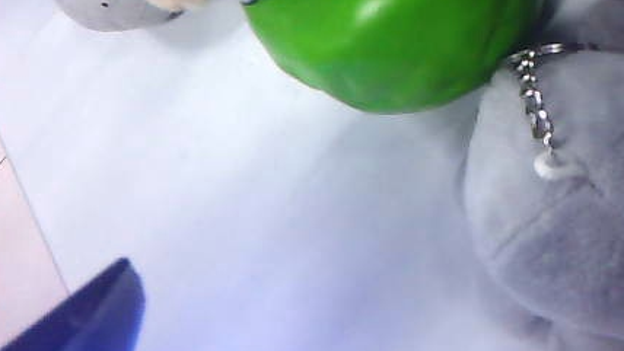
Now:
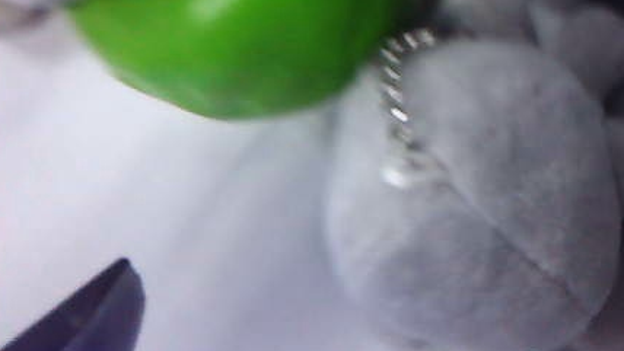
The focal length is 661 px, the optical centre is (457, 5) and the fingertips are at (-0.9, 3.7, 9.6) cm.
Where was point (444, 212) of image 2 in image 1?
[583, 204]
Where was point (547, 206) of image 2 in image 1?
out of view
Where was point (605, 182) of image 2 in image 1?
out of view
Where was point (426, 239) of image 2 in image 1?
[566, 227]
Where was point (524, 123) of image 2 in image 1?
out of view
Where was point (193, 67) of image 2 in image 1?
[354, 62]
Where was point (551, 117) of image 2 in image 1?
out of view
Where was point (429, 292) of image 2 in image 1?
[568, 273]
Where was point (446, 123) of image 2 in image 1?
[583, 125]
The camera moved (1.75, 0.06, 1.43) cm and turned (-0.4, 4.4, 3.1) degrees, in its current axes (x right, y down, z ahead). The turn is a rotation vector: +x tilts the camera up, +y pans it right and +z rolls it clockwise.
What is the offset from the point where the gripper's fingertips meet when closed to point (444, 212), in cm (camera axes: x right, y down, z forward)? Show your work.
In image 1: (583, 204)
Lens distortion: small
Corrected for the turn = (583, 204) rotated by (0.4, -4.4, -3.1) degrees = (541, 191)
Disparity in x = 541 − 444 = 97 px
Pixels from centre = 541 − 457 = 84 px
Depth = (focal length × move right − pixels from centre × move ahead) / disparity = (661 × 1.75 − 84 × 1.43) / 97 = (1156.75 − 120.12) / 97 = 1036.63 / 97 = 10.7 cm
Right of the camera = (x − centre x) × depth / focal length = (444 − 457) × 10.7 / 661 = -0.2 cm
Down from the camera = (y − centre y) × depth / focal length = (212 − 5) × 10.7 / 661 = 3.4 cm
Offset = (right, down, depth) − fingertips = (-0.2, 3.4, 10.7) − (-0.9, 3.7, 9.6) = (0.7, -0.3, 1.1) cm
Is that point where the fingertips would close? maybe
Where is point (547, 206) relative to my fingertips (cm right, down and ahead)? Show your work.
In image 1: out of view, so can't triangulate
Estimated depth ≈ 11.1 cm
Right of the camera = (x − centre x) × depth / focal length = (547 − 457) × 11.1 / 661 = 1.5 cm
Down from the camera = (y − centre y) × depth / focal length = (206 − 5) × 11.1 / 661 = 3.4 cm
Offset = (right, down, depth) − fingertips = (1.5, 3.4, 11.1) − (-0.9, 3.7, 9.6) = (2.4, -0.3, 1.5) cm
Is that point where the fingertips would close? no
